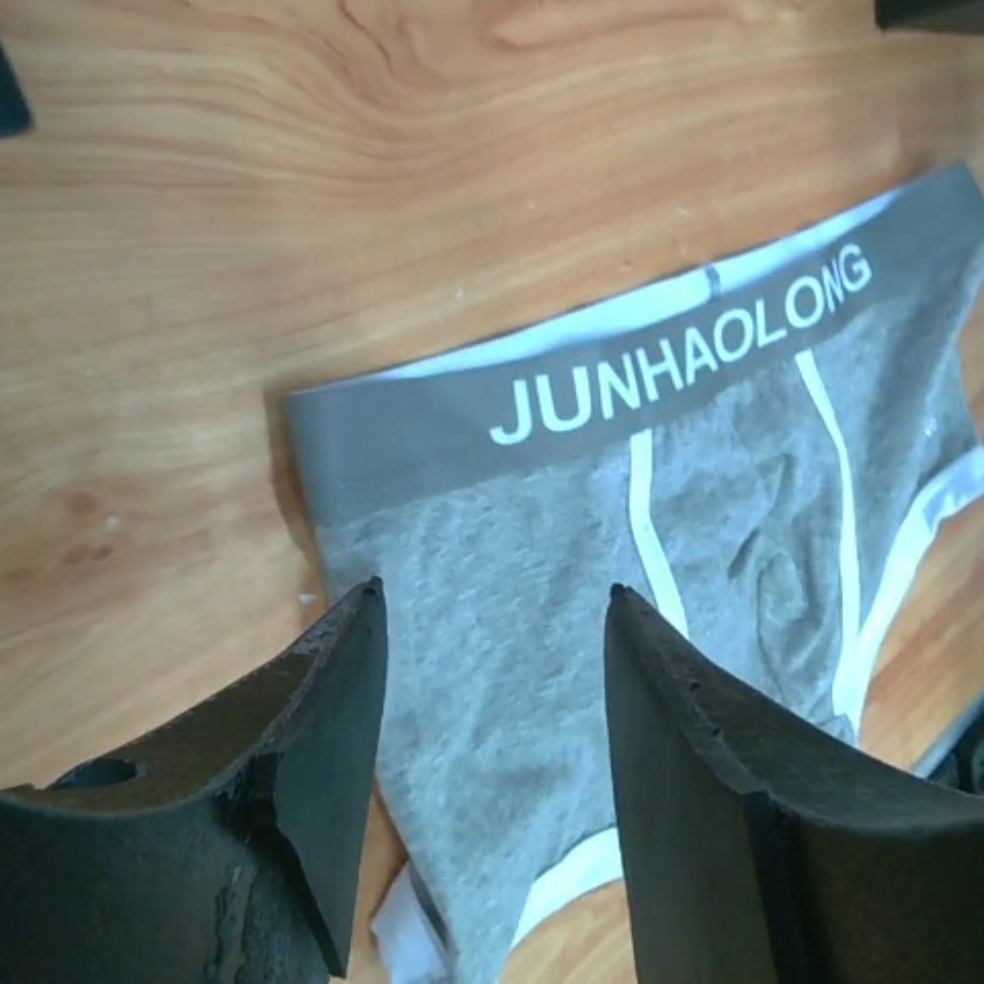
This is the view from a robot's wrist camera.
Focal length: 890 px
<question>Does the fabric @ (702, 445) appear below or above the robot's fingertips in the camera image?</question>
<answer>The fabric @ (702, 445) appears above the robot's fingertips in the camera image.</answer>
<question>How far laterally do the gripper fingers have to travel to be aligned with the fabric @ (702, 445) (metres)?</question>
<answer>For the fabric: 0.067 meters right.</answer>
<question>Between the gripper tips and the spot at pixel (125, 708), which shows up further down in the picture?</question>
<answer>The spot at pixel (125, 708) is further down in the picture.</answer>
